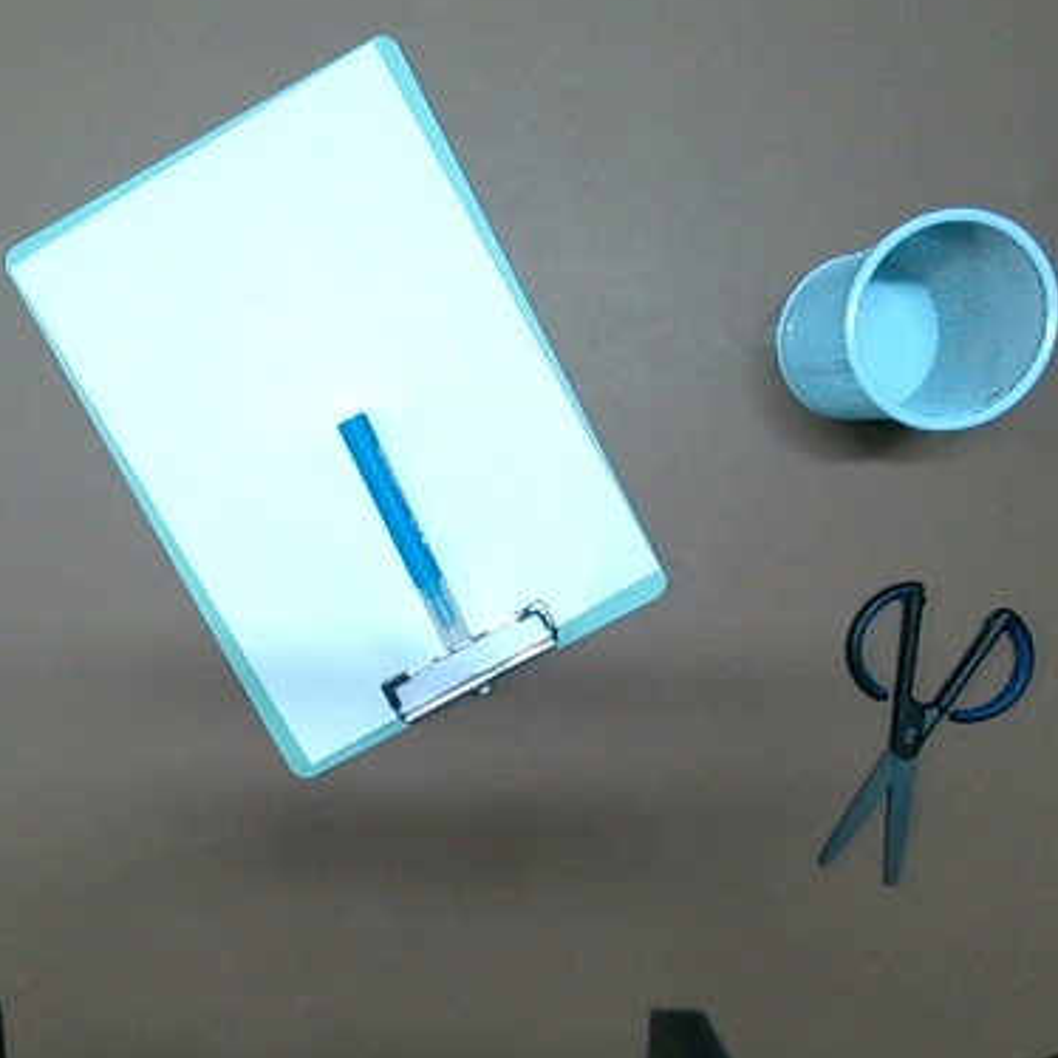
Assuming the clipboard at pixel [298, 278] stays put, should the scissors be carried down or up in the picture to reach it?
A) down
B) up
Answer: B
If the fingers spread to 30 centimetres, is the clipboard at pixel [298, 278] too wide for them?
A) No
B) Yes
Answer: A
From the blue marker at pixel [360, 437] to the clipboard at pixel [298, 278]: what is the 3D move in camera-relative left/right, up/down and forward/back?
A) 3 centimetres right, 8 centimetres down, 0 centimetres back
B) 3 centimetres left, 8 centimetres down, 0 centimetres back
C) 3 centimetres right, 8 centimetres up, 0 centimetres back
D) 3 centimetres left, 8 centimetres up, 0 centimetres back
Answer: D
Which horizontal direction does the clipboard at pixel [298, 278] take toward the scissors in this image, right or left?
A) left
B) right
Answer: B
